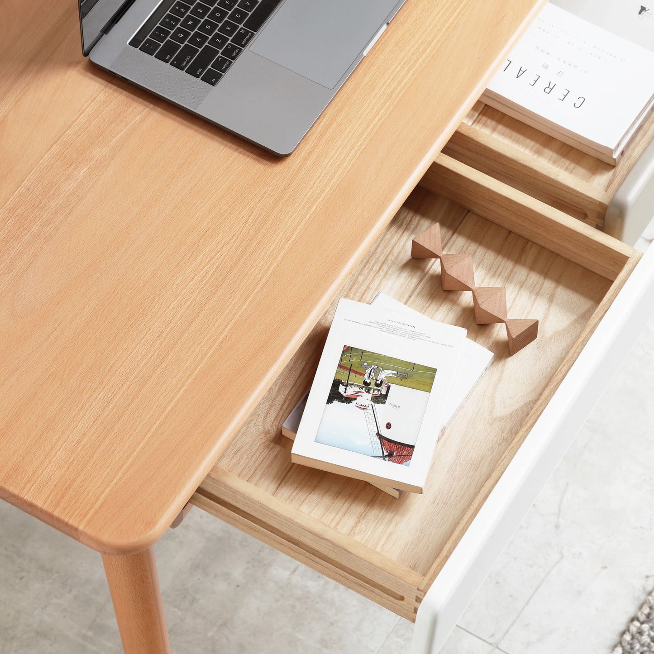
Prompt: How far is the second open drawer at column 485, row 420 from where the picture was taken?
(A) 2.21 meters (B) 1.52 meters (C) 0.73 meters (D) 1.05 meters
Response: (B)

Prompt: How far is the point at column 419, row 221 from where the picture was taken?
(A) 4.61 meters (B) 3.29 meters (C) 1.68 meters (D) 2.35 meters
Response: (C)

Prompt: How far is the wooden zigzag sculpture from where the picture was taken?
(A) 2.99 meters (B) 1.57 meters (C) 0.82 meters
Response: (B)

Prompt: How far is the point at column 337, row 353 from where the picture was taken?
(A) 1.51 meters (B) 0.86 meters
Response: (A)

